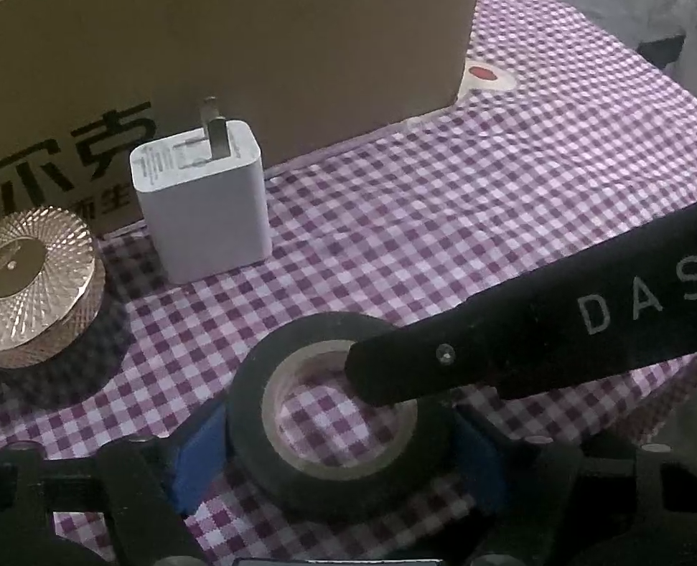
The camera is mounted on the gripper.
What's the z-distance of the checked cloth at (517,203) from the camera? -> Estimated at 22 centimetres.
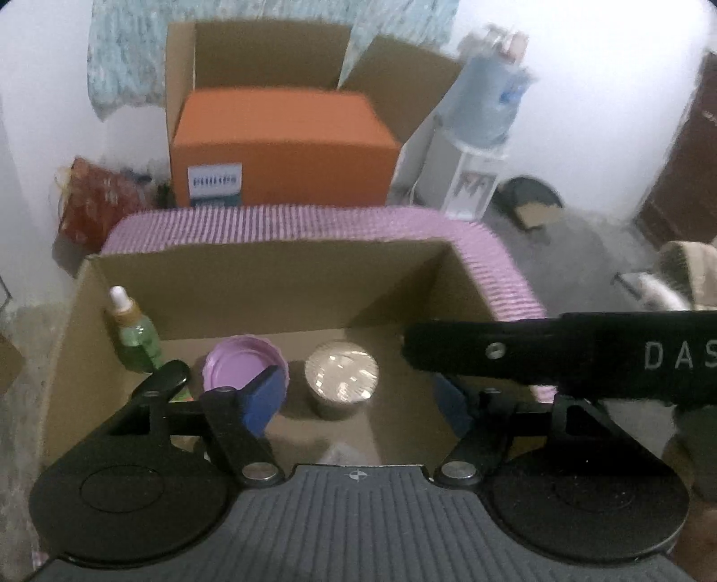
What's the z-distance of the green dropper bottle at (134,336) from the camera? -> Estimated at 22 centimetres.
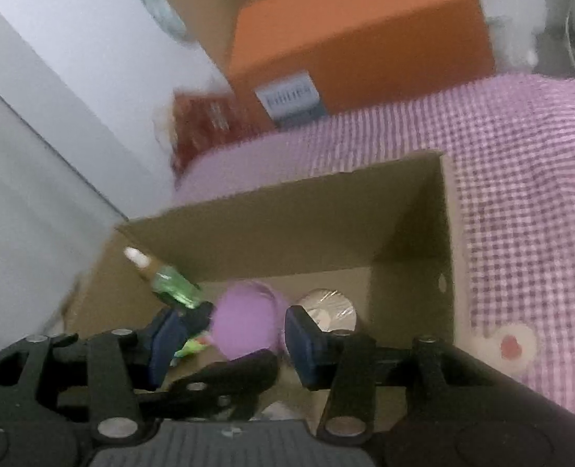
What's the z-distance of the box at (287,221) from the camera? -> Estimated at 29 centimetres.
